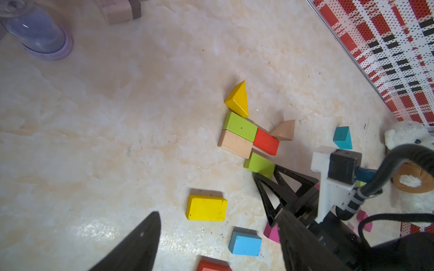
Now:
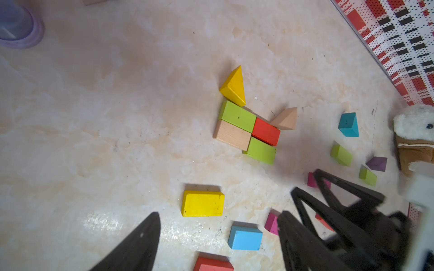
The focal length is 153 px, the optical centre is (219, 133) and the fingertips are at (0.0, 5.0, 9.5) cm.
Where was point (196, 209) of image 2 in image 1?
[200, 213]
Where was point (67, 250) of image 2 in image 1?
[79, 249]
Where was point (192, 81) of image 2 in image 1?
[200, 93]
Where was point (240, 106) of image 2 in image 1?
[243, 117]
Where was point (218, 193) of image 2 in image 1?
[221, 198]
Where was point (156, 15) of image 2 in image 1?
[170, 33]
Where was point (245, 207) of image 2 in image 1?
[246, 214]
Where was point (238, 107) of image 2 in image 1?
[241, 118]
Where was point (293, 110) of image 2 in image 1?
[291, 122]
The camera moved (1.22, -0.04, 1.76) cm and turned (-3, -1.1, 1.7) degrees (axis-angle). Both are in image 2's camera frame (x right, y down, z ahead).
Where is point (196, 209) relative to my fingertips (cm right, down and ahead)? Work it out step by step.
Same point in image 1: (200, 213)
Lens distortion: small
With the camera's turn undone = (200, 213) rotated by (3, 1.1, -1.7) degrees = (206, 203)
Shift in x = 206 - 196 = 10 px
Pixels from centre = 206 - 219 = -13 px
Depth = (focal length * move right - pixels from centre * move ahead) / shift = (153 * 1.22 - (-13) * 1.76) / 10 = (186.66 - (-22.88)) / 10 = 209.54 / 10 = 21.0 cm
Right of the camera: about -3.1 cm
Down from the camera: about 9.7 cm
From the fingertips = (right, down, depth) - fingertips = (-3.1, 9.7, 21.0) - (0.0, 5.0, 9.5) = (-3.1, 4.7, 11.5) cm
Would the fingertips close on that exact spot? no
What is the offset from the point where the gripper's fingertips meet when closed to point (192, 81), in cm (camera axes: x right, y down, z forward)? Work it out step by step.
Same point in image 1: (200, 93)
Lens distortion: small
With the camera's turn undone = (200, 93) rotated by (3, 1.1, -1.7) degrees = (201, 85)
Shift in x = 201 - 192 = 9 px, too small to triangulate
Depth by eye: about 22.9 cm
Right of the camera: about -4.0 cm
Down from the camera: about -7.4 cm
From the fingertips = (right, down, depth) - fingertips = (-4.0, -7.4, 22.9) - (0.0, 5.0, 9.5) = (-4.0, -12.4, 13.4) cm
Would the fingertips close on that exact spot? no
